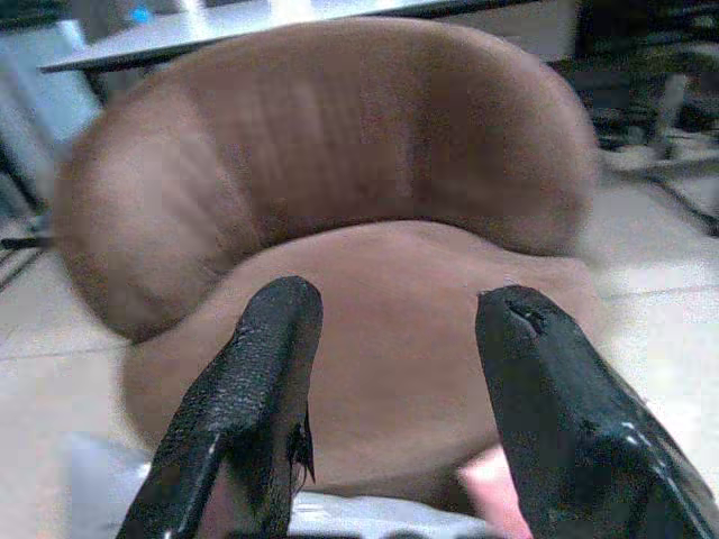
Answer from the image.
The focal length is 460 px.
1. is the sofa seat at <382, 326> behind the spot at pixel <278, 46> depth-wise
No.
